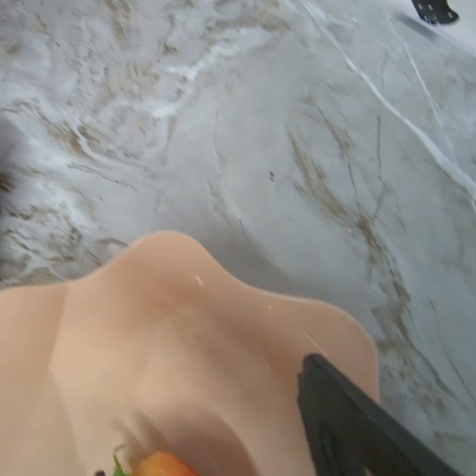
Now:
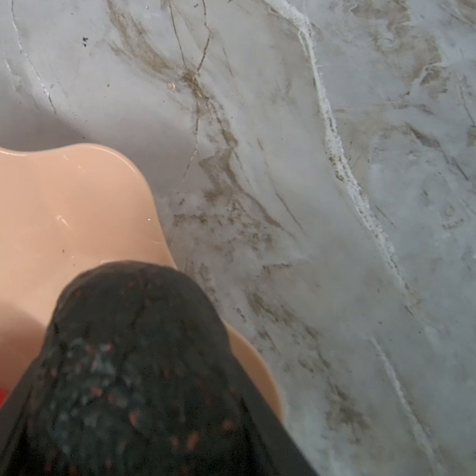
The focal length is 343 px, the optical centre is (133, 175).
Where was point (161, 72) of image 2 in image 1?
[337, 216]
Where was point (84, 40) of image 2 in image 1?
[271, 175]
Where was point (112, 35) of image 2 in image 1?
[296, 175]
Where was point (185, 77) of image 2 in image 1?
[360, 225]
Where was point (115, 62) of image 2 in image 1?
[297, 199]
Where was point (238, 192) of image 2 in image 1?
[409, 348]
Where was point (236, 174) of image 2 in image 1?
[408, 330]
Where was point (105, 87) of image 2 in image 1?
[288, 220]
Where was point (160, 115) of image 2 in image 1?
[335, 256]
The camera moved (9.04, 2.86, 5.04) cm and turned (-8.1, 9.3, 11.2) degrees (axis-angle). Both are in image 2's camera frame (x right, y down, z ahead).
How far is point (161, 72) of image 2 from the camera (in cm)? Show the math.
In image 1: (337, 216)
Lens distortion: small, but non-square pixels can throw off triangulation
Depth ≈ 22.7 cm
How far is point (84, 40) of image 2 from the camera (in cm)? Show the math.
In image 1: (271, 175)
Lens distortion: small, but non-square pixels can throw off triangulation
Depth ≈ 22.7 cm
